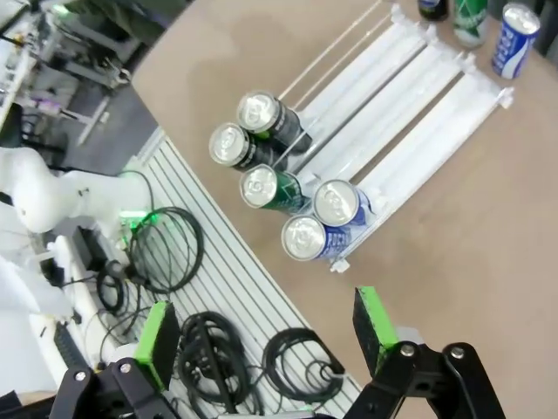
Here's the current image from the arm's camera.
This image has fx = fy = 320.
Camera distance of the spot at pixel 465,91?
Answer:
It's 38.9 centimeters away.
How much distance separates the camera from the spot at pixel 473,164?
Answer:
Looks like 38.9 centimeters.
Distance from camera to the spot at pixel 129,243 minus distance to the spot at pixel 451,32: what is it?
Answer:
The spot at pixel 129,243 is farther by 42.2 centimeters.
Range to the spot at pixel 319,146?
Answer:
The spot at pixel 319,146 sits about 48.4 centimeters away.
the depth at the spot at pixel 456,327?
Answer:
The camera is 38.4 centimeters from the spot at pixel 456,327.
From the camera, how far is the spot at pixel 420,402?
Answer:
Roughly 39.6 centimeters from the viewpoint.
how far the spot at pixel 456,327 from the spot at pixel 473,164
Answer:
My estimate is 23.4 centimeters.
